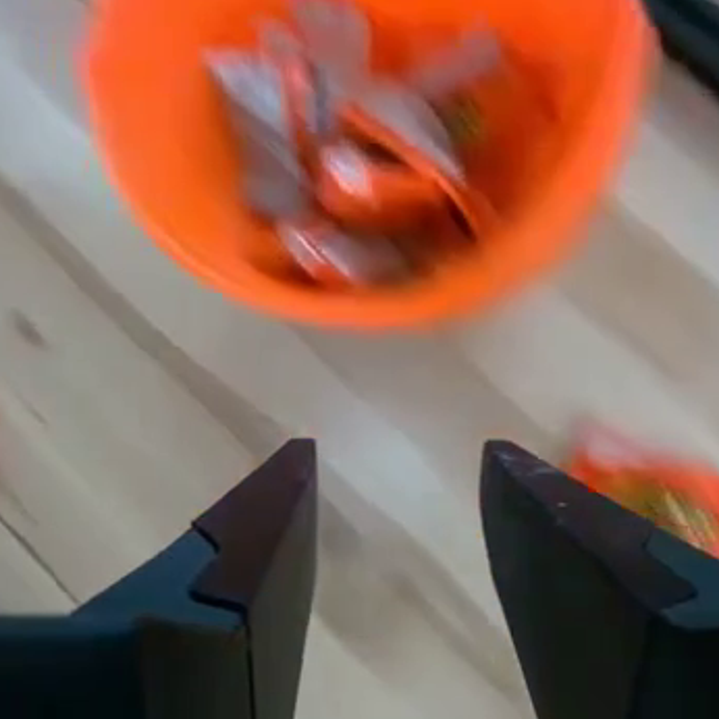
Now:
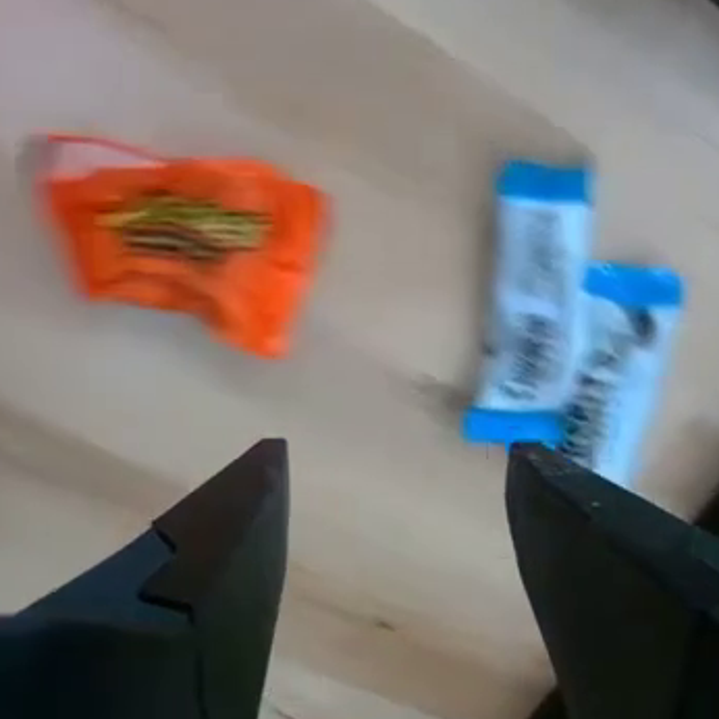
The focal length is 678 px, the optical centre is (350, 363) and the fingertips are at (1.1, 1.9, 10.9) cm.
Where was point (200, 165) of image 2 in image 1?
[678, 467]
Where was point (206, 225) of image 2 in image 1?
[674, 509]
